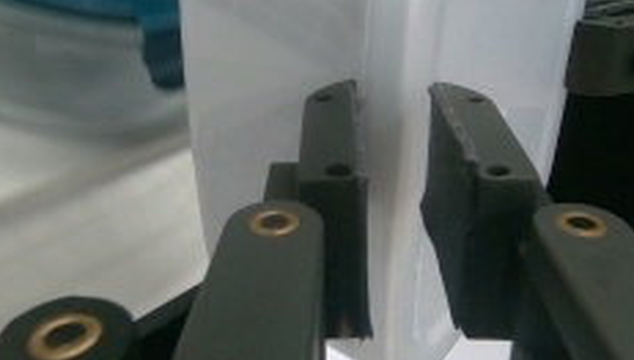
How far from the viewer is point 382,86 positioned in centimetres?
12.2

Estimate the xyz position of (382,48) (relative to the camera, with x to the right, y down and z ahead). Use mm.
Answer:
(13, -27, 118)

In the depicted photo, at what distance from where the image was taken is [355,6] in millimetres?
124

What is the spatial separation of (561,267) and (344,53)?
7.5cm

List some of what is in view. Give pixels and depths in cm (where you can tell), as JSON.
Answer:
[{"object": "round clear glass bowl", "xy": [6, 53]}, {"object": "white container", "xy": [377, 37], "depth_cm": 11.8}]

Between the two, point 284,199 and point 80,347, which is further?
point 284,199

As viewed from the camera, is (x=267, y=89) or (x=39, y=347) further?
(x=267, y=89)

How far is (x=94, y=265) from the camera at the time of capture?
0.412 meters

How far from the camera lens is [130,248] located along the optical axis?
0.431 metres

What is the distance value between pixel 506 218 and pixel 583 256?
0.014 meters

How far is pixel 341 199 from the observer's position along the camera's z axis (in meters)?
0.083

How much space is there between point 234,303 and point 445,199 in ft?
0.144

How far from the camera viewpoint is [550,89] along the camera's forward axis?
191 millimetres

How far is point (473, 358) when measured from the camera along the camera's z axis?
48.2 cm

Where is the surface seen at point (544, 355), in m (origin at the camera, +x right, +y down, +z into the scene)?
(0.029, 0.022, 0.075)

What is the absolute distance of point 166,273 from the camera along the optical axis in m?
0.426

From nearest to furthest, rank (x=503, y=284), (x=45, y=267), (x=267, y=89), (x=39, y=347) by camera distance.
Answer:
(x=39, y=347)
(x=503, y=284)
(x=267, y=89)
(x=45, y=267)
